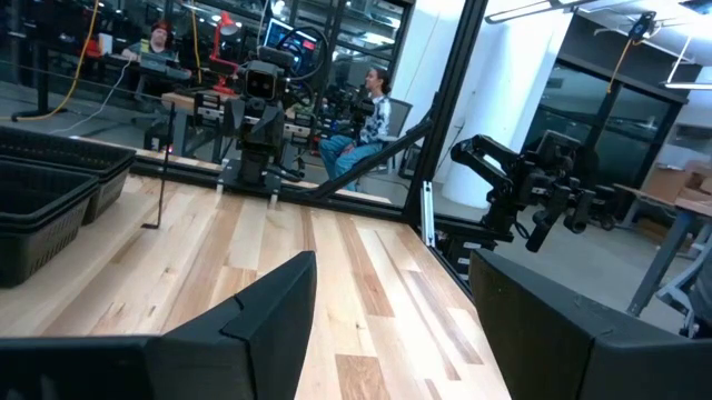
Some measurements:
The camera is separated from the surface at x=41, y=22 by 10 feet.
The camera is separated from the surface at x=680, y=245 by 9 feet.
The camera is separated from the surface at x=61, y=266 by 1 foot.
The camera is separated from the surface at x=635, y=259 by 13 feet.
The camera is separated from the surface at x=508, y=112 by 12 feet.
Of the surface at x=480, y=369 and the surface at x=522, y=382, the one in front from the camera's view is the surface at x=522, y=382.
